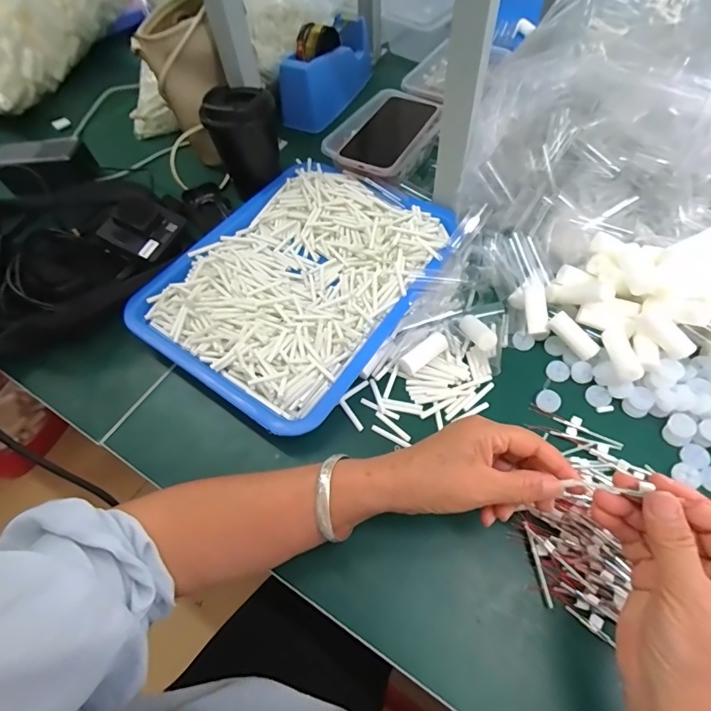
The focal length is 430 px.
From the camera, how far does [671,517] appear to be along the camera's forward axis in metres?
0.254

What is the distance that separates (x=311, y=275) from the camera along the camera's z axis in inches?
19.56

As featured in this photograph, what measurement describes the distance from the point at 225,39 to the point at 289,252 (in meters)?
0.253

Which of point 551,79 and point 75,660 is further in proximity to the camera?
point 551,79

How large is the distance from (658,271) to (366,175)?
329 millimetres

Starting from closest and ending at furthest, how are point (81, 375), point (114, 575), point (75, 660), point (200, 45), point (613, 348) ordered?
point (75, 660)
point (114, 575)
point (613, 348)
point (81, 375)
point (200, 45)

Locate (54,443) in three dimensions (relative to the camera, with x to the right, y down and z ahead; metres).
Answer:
(-0.773, 0.225, 1.109)

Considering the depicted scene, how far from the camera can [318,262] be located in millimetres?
509

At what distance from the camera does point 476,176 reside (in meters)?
0.466

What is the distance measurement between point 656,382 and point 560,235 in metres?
0.180

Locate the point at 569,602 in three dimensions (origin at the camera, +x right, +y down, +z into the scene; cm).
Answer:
(15.9, 18.3, 32.9)

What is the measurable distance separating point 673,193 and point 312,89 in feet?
1.586

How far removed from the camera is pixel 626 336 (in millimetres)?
411

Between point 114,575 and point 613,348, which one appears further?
point 613,348

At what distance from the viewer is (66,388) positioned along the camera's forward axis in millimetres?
449

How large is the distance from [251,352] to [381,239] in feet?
0.661

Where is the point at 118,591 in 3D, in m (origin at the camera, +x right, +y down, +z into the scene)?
(-0.152, 0.151, 0.280)

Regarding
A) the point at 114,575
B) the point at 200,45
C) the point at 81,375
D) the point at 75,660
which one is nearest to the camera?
the point at 75,660

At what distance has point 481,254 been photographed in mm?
474

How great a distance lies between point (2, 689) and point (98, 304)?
35.1 centimetres

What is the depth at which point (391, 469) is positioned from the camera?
30.0cm

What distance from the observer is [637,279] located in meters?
0.407

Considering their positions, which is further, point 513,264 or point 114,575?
point 513,264
